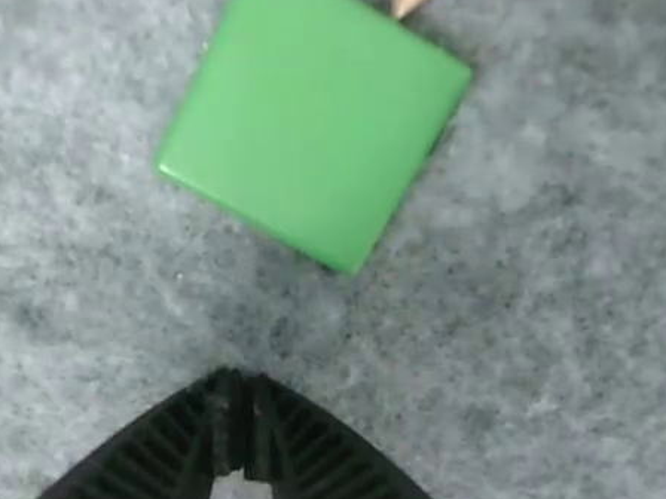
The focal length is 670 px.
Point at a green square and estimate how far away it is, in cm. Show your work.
Pixel: (317, 107)
Edges: (246, 219), (368, 8)
Apparent size = √((368 - 246)² + (219 - 8)²) = 244 px
Real size ≈ 3.4 cm
Distance = focal length × real size / apparent size = 670 × 3.4 / 244 = 9.3 cm
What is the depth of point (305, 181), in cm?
9.8
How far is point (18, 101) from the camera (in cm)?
10.3
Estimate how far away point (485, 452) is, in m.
0.12
